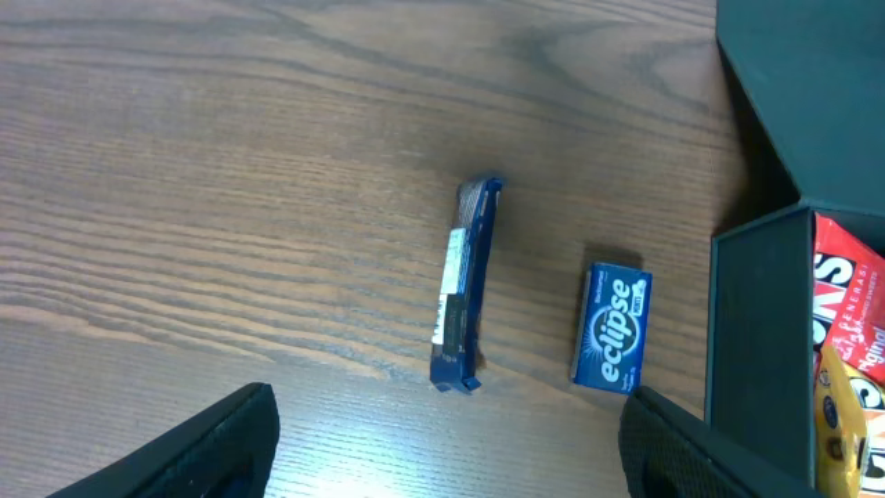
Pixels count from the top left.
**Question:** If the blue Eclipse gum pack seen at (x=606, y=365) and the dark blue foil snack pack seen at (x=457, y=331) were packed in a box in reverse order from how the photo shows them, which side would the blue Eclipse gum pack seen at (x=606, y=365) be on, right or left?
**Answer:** left

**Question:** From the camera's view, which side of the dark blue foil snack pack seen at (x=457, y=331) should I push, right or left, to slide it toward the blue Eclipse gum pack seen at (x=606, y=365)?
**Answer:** left

